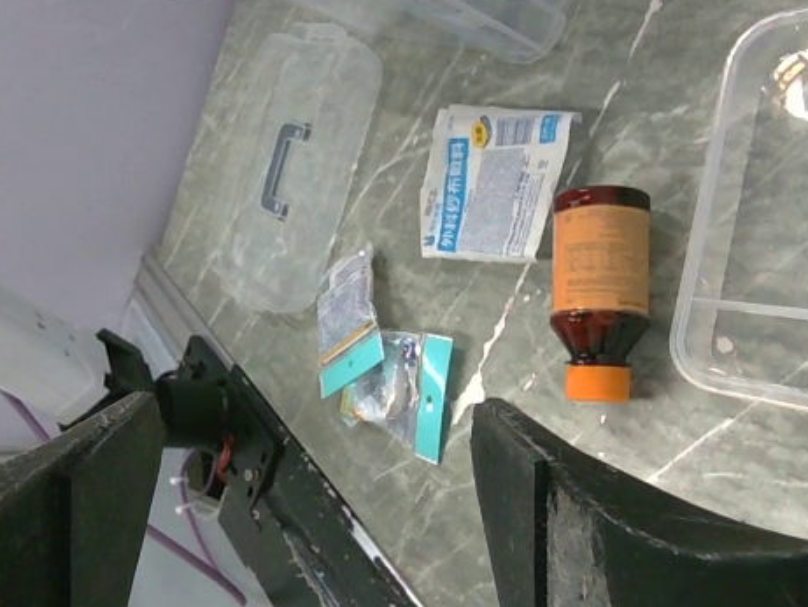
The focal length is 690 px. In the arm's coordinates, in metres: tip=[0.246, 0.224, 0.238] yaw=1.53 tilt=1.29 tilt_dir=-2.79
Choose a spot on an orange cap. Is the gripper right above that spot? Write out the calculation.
Orange cap: at (603, 385)
Spot straight below the gripper: (767, 434)
Error right in the picture ≈ -0.054 m
Error up in the picture ≈ 0.023 m
Picture right, in the arm's axes = (cos(yaw), sin(yaw)) = (cos(1.53), sin(1.53)) = (0.041, 0.999)
Picture up, in the arm's axes = (-sin(yaw), cos(yaw)) = (-0.999, 0.041)
Move = error right × picture right + error up × picture up = -0.054 × (0.041, 0.999) + 0.023 × (-0.999, 0.041) = (-0.025, -0.053) m
Target = tip + move = (0.246, 0.224) + (-0.025, -0.053) = (0.221, 0.171) m
Length of the move = √((-0.025)² + (-0.053)²) = 0.059 m
Lined up (within 0.02 m)? 0.059 ≥ 0.02, so no
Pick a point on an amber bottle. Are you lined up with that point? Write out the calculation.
Amber bottle: at (600, 274)
Spot straight below the gripper: (767, 434)
Error right in the picture ≈ -0.046 m
Error up in the picture ≈ 0.071 m
Picture right, in the arm's axes = (cos(yaw), sin(yaw)) = (cos(1.53), sin(1.53)) = (0.041, 0.999)
Picture up, in the arm's axes = (-sin(yaw), cos(yaw)) = (-0.999, 0.041)
Move = error right × picture right + error up × picture up = -0.046 × (0.041, 0.999) + 0.071 × (-0.999, 0.041) = (-0.073, -0.043) m
Target = tip + move = (0.246, 0.224) + (-0.073, -0.043) = (0.173, 0.181) m
Length of the move = √((-0.073)² + (-0.043)²) = 0.085 m
Lined up (within 0.02 m)? 0.085 ≥ 0.02, so no
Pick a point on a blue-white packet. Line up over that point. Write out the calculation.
Blue-white packet: at (402, 397)
Spot straight below the gripper: (767, 434)
Error right in the picture ≈ -0.211 m
Error up in the picture ≈ 0.031 m
Picture right, in the arm's axes = (cos(yaw), sin(yaw)) = (cos(1.53), sin(1.53)) = (0.041, 0.999)
Picture up, in the arm's axes = (-sin(yaw), cos(yaw)) = (-0.999, 0.041)
Move = error right × picture right + error up × picture up = -0.211 × (0.041, 0.999) + 0.031 × (-0.999, 0.041) = (-0.040, -0.210) m
Target = tip + move = (0.246, 0.224) + (-0.040, -0.210) = (0.206, 0.014) m
Length of the move = √((-0.040)² + (-0.210)²) = 0.214 m
Lined up to begin with (within 0.02 m)? 0.214 ≥ 0.02, so no
